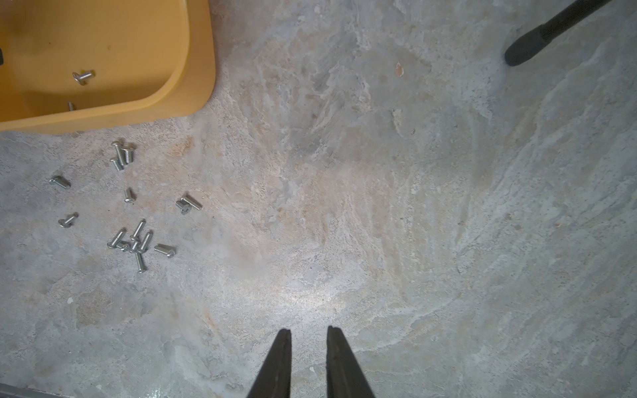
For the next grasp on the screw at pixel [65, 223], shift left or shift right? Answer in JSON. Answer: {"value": "left"}
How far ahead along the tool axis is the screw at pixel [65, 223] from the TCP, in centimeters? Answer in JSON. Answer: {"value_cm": 17}
